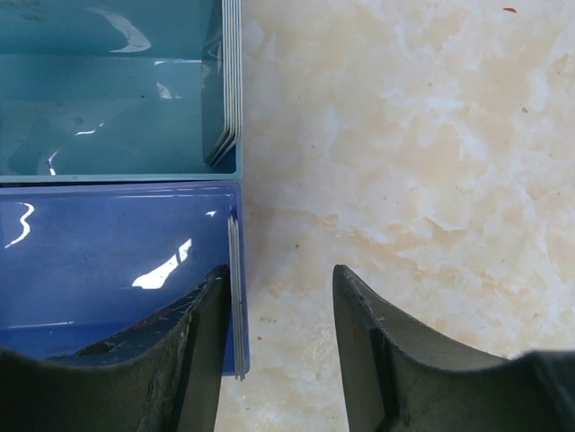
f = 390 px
3D dist the spot at (345, 288) to the spot at (411, 147): 140 mm
farther from viewpoint the spot at (380, 364) vs the spot at (415, 104): The spot at (415, 104)
the spot at (561, 142) vs the spot at (117, 85) closest: The spot at (117, 85)
distance from camera to the spot at (411, 147): 229 mm
the spot at (345, 288) vs the spot at (552, 260) nearer: The spot at (345, 288)
